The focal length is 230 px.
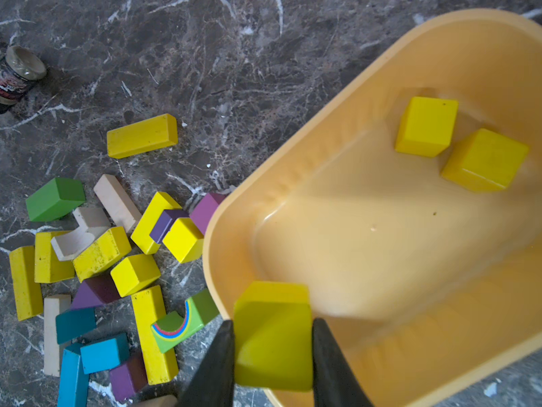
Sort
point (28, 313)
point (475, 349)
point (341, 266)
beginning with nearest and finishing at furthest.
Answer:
point (475, 349) < point (341, 266) < point (28, 313)

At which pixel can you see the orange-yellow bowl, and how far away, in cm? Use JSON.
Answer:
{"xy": [217, 268], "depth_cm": 17.7}

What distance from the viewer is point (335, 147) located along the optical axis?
20.1 centimetres

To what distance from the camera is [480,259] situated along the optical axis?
16.9 centimetres

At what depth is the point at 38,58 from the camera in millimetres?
335

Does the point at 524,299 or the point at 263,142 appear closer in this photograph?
the point at 524,299

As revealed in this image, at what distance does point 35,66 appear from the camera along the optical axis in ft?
1.063

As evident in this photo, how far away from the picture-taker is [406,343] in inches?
6.52

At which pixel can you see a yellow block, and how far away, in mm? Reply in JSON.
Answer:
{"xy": [273, 348], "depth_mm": 83}

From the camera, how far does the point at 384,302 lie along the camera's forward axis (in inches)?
7.44

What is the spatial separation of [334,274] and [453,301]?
8.6 cm

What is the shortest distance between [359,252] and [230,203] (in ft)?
0.384

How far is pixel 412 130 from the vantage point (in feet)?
0.535

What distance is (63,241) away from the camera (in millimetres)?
281

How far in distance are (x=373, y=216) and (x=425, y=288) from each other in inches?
2.54

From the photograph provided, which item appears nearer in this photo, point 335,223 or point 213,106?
point 335,223

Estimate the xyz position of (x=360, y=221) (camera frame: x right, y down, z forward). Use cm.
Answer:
(7.8, 1.4, 19.8)

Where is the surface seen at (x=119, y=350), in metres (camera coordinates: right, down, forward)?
(-0.173, 0.155, 0.262)

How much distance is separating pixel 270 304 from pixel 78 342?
1.158 ft
